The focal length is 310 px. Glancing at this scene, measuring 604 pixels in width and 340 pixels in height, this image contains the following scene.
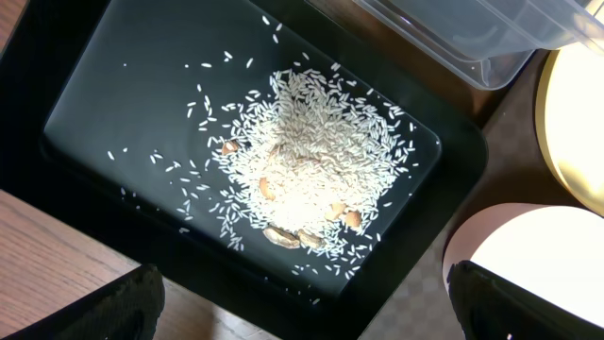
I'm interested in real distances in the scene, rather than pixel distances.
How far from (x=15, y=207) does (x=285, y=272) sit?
7.98 inches

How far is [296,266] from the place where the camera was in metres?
0.24

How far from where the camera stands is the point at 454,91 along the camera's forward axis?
221 mm

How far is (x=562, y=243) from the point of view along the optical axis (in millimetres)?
206

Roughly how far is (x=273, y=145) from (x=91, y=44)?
13.7cm

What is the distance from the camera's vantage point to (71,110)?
0.21 m

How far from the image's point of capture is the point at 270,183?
0.725 ft

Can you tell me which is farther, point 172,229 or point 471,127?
point 172,229

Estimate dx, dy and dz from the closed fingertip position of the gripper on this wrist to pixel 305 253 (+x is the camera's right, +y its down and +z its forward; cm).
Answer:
(0.1, 3.0, 14.1)

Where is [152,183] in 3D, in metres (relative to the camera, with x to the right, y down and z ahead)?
(-0.109, 0.009, 0.219)

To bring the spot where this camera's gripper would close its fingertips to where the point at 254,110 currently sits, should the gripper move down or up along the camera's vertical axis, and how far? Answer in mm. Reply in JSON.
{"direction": "up", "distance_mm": 75}

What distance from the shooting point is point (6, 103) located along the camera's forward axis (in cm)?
17.9

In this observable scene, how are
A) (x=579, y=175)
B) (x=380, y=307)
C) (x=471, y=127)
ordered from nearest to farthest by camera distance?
(x=471, y=127) → (x=380, y=307) → (x=579, y=175)

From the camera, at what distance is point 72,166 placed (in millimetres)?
214

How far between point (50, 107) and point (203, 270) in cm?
15.1

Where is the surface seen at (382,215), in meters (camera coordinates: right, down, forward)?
(0.060, 0.034, 0.234)

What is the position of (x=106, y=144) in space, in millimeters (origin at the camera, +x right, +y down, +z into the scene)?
(-139, -18, 213)

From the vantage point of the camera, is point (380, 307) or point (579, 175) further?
point (579, 175)

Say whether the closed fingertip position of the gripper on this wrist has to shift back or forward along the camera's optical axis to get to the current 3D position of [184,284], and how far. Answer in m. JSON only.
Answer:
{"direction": "forward", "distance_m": 0.097}

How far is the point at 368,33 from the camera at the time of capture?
210 mm

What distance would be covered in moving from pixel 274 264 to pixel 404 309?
114mm

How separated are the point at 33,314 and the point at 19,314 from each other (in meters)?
0.01

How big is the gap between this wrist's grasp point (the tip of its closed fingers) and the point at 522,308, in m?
0.06

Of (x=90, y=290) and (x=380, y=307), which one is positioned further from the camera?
(x=90, y=290)

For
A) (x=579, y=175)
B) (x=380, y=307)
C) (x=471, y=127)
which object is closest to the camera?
(x=471, y=127)

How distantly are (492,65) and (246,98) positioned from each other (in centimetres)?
17.3

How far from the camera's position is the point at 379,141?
0.22 metres
